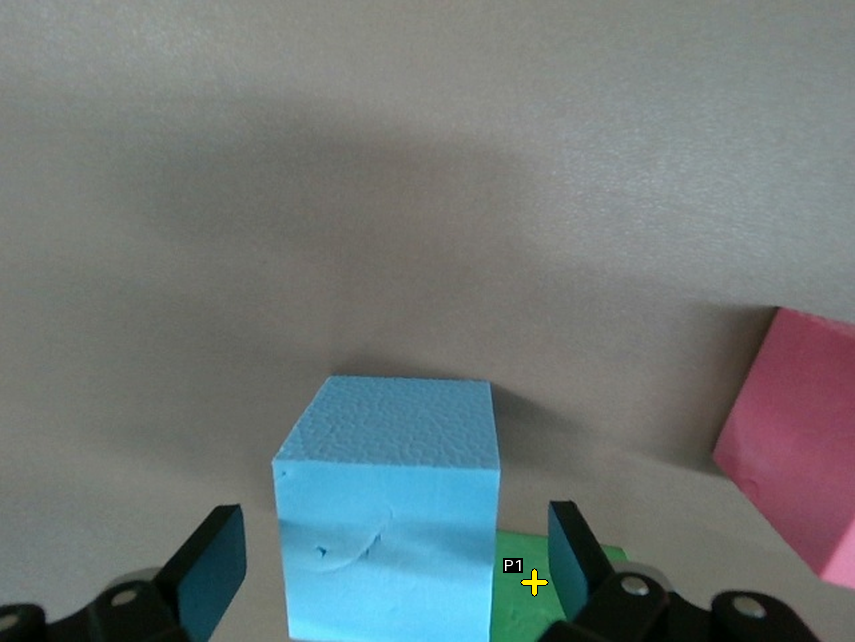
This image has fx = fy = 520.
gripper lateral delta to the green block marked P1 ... 4.8 centimeters to the right
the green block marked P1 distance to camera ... 18.3 centimeters
